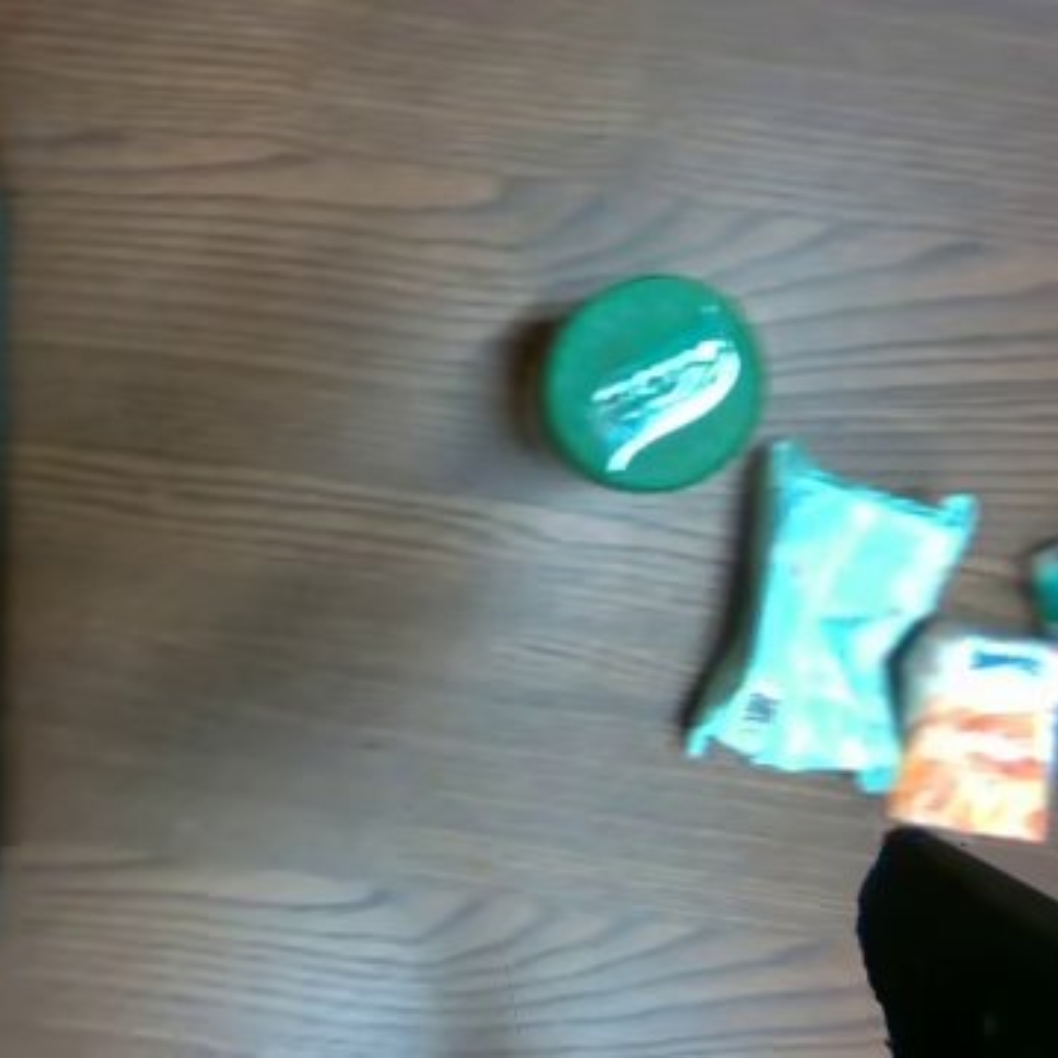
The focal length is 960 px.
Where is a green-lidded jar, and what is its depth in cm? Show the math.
Position in the image: (653, 362)
Opposite edges: (542, 383), (762, 383)
Size in the image = 762 - 542 = 220 px
True size ≈ 6.5 cm
Distance from the camera = focal length * true size / size in the image = 960 * 6.5 / 220 = 28.4 cm
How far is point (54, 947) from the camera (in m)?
0.397
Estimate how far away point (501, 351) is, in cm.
36.9
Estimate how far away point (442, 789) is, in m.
0.386
